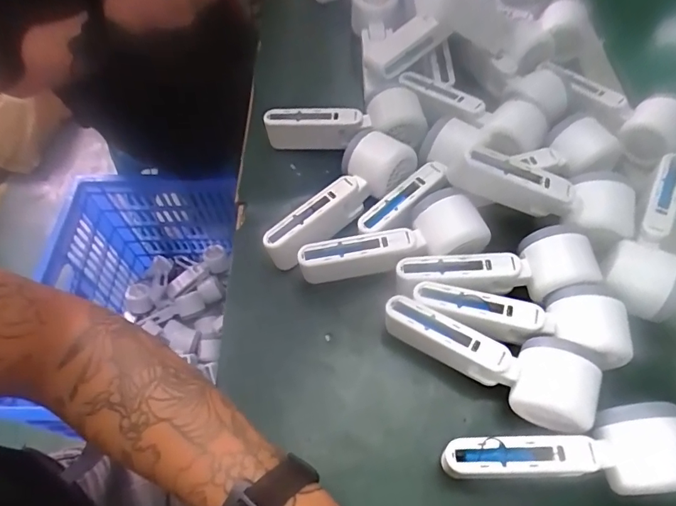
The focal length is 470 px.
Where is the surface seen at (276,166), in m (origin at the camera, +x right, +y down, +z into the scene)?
(-0.064, -0.091, 0.492)

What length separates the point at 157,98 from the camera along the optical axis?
90.1cm

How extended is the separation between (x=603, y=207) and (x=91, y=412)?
426 millimetres

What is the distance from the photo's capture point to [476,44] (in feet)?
1.673

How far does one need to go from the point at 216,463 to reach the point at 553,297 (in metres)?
0.280

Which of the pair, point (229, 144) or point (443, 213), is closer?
point (443, 213)

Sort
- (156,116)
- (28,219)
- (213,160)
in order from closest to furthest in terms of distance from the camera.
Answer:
1. (156,116)
2. (213,160)
3. (28,219)

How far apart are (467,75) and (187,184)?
54.8 cm

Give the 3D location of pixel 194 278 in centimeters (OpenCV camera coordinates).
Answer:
(-31.1, 5.5, 101.3)

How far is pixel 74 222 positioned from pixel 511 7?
80.4cm

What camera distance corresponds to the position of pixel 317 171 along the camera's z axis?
0.478 m

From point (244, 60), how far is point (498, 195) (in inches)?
17.62

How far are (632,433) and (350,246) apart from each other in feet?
0.799

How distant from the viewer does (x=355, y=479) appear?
350 millimetres

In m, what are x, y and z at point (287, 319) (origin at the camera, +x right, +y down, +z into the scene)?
(-0.046, 0.061, 0.428)

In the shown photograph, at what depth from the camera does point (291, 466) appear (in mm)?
293

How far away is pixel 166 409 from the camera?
304mm

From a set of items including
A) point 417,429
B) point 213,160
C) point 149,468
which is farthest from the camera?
point 213,160

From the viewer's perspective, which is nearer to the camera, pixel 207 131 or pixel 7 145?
pixel 207 131

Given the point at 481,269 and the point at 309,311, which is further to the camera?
the point at 309,311

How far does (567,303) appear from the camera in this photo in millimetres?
364

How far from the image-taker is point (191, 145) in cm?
104.8

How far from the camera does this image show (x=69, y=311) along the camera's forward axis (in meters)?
0.320
